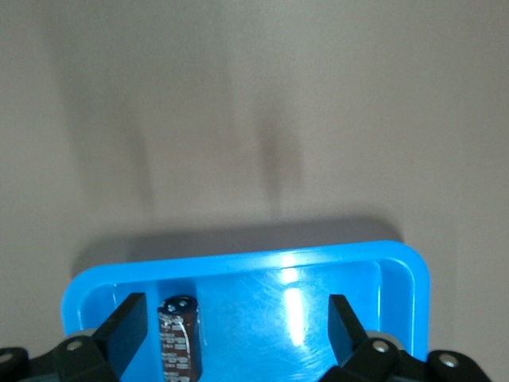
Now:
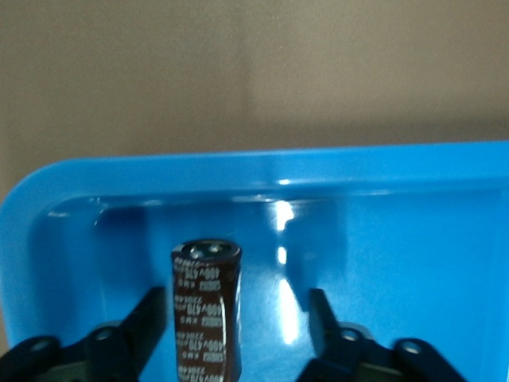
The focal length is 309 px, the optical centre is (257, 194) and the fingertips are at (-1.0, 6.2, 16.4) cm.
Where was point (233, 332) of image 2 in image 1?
[194, 351]
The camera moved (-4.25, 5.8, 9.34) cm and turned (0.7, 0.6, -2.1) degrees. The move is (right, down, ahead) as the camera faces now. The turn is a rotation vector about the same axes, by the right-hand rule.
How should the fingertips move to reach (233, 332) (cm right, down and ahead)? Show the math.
In image 1: (194, 351)
Lens distortion: small
Corrected for the turn = (194, 351) rotated by (-0.7, -0.6, 2.1) degrees = (184, 354)
Parallax in x = 184 - 233 = -49 px
Pixels from centre = 184 - 257 = -73 px
Depth = (focal length · move right - pixels from centre · move ahead) / parallax = (309 · (-4.25) - (-73) · 9.34) / (-49) = (-1313.25 - (-681.82)) / (-49) = -631.43 / (-49) = 12.9 cm
Right of the camera = (x - centre x) · depth / focal length = (233 - 257) · 12.9 / 309 = -1.0 cm
Down from the camera = (y - centre y) · depth / focal length = (332 - 194) · 12.9 / 309 = 5.8 cm
From the fingertips = (right, down, depth) - fingertips = (-1.0, 5.8, 12.9) - (-1.0, 6.2, 16.4) = (0.0, -0.4, -3.5) cm
Is that point where the fingertips would close? maybe
